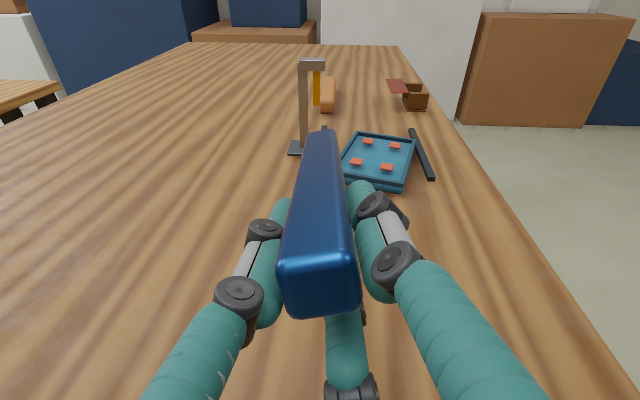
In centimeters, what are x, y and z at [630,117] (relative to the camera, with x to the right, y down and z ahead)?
(289.7, -77.0, 302.0)

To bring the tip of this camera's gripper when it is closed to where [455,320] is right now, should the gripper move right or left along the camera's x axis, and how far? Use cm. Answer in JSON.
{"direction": "right", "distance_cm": 2.2}

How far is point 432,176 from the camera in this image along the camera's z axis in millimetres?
624

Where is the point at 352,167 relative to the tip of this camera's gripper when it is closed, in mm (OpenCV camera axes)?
(60, -81, 474)

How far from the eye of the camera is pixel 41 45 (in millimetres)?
3008

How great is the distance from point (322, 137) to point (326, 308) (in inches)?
6.55

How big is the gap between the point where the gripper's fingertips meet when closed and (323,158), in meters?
0.048

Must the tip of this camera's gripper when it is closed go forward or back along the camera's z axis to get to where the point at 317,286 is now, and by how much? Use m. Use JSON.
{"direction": "back", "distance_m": 0.069}

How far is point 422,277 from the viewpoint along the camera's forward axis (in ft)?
0.259

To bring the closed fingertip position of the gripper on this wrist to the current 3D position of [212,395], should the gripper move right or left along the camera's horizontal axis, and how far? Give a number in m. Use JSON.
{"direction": "left", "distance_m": 0.028}

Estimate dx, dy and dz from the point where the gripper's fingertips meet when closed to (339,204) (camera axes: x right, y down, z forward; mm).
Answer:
(3, -15, -39)

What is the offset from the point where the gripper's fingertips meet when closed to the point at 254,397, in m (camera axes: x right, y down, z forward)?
(-0.068, 0.173, 0.145)

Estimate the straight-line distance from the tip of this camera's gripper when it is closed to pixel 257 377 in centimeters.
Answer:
23.8

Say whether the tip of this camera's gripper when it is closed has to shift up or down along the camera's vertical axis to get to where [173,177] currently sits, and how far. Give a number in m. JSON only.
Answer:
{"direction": "up", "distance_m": 0.061}

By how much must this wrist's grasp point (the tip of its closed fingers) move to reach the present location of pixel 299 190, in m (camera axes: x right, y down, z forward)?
(-0.014, -0.021, -0.016)

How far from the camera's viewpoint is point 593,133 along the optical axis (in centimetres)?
292.9

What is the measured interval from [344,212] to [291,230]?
22mm

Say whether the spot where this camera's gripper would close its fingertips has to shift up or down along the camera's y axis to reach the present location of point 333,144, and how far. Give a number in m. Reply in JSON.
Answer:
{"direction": "up", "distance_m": 0.054}

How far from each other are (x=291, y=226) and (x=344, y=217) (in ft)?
0.064

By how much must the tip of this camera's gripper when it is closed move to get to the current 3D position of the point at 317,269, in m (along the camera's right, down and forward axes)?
(-0.005, 0.004, -0.071)
